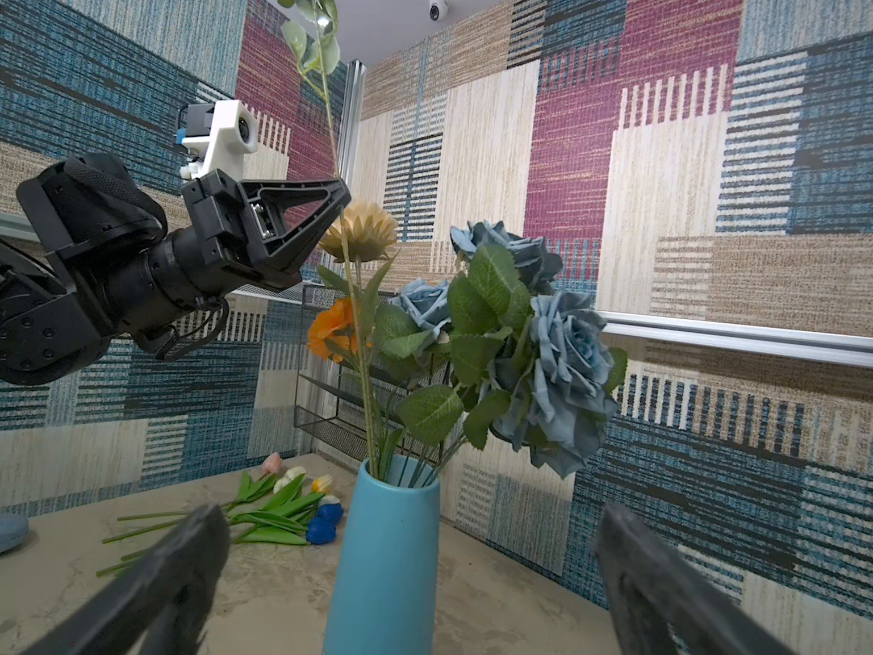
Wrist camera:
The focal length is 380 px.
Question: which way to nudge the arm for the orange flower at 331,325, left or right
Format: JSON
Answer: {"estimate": "left"}

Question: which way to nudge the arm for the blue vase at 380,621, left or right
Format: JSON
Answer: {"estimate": "left"}

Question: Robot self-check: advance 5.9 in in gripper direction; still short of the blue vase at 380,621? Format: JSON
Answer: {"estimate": false}

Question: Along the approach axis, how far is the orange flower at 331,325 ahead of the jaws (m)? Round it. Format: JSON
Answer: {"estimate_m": 0.28}

